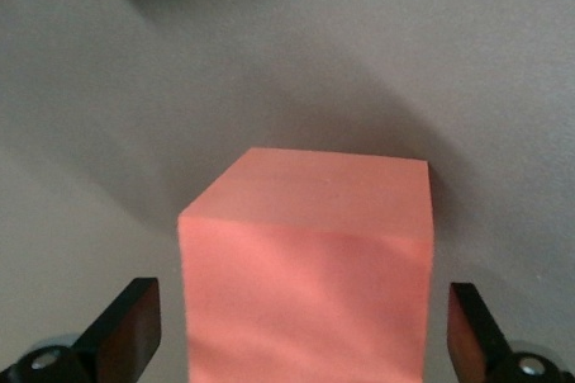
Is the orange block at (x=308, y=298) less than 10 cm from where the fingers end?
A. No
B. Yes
B
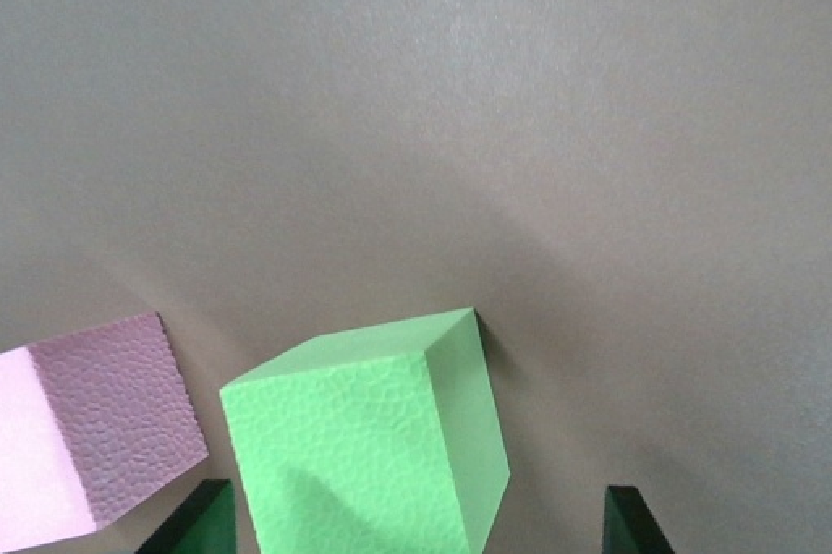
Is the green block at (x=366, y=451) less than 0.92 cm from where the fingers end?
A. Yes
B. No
B
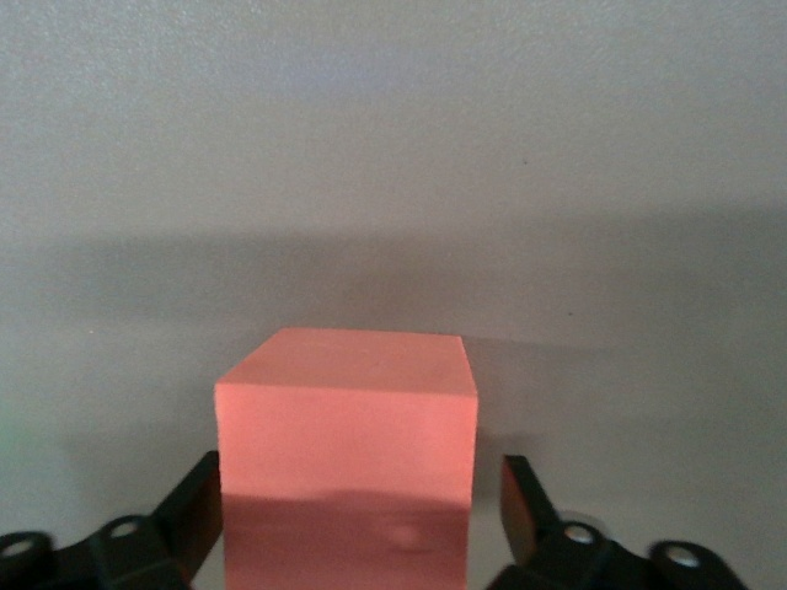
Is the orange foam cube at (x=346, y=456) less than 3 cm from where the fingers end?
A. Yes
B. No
B
